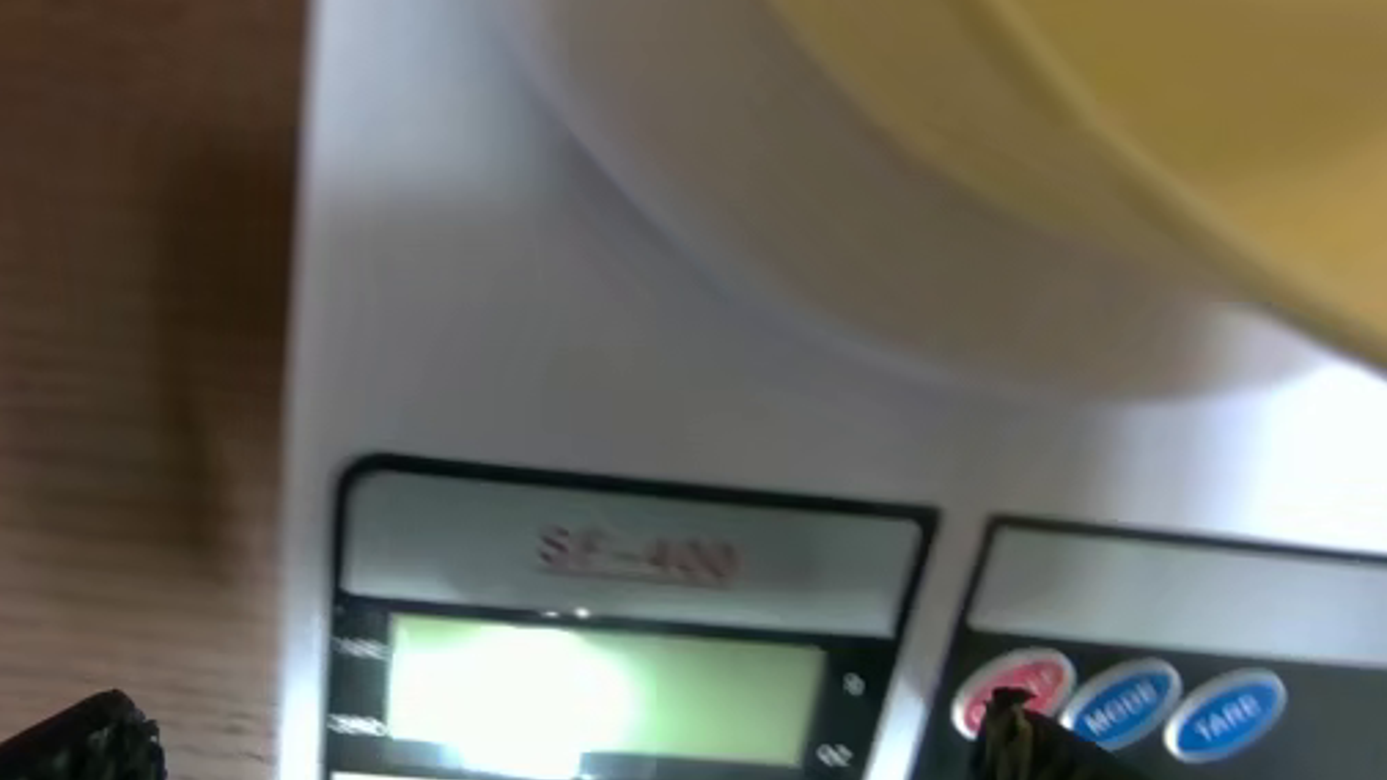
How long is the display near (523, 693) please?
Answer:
Roughly 51 mm
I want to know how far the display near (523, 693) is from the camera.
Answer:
Roughly 106 mm
